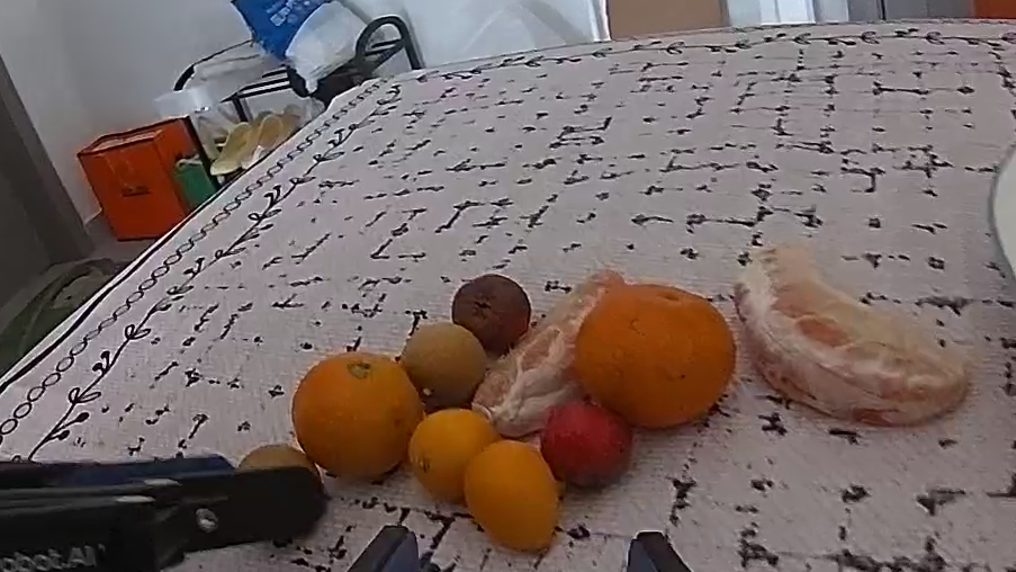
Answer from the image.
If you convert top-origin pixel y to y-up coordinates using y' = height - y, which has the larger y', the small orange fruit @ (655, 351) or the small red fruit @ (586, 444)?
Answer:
The small orange fruit
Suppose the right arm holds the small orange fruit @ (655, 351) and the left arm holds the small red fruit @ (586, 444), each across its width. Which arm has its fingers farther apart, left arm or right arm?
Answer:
Right arm
